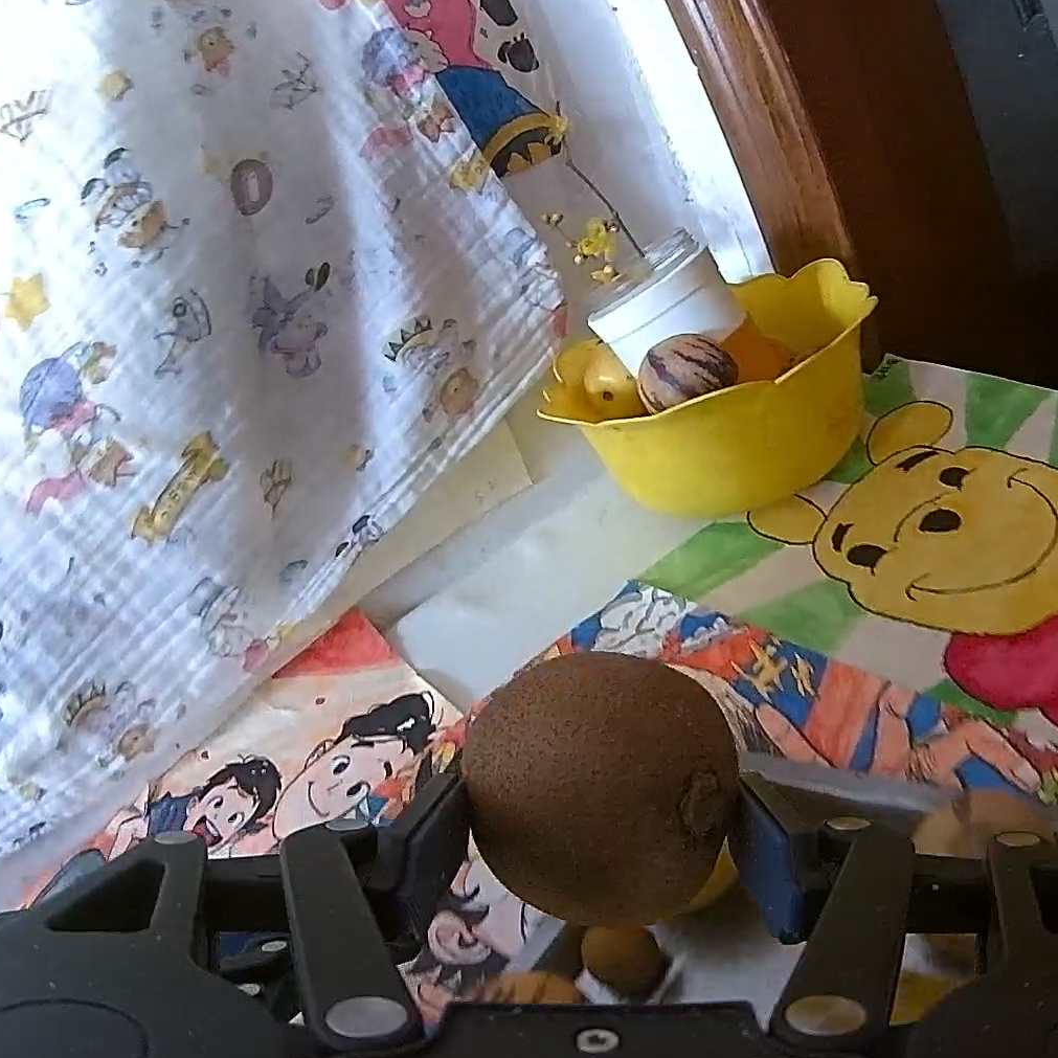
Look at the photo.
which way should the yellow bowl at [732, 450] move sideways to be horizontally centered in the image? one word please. left
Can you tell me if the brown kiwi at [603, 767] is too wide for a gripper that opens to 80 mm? Nope.
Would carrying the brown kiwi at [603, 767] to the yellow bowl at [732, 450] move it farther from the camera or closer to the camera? farther
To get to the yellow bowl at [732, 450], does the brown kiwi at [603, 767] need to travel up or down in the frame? up
